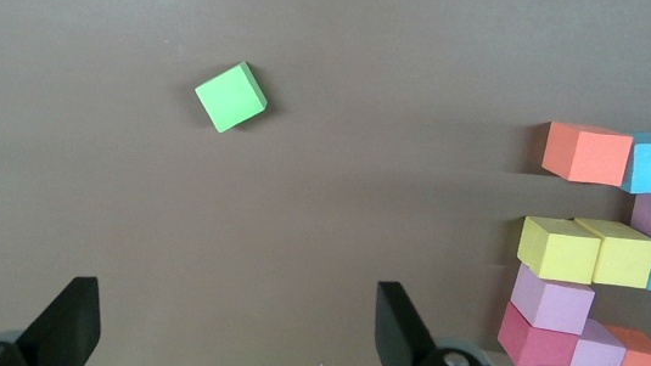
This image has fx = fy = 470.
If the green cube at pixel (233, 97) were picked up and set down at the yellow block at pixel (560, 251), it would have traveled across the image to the right.
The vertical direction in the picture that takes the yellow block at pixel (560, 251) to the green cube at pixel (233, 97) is up.
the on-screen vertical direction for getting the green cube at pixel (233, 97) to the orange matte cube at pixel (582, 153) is down
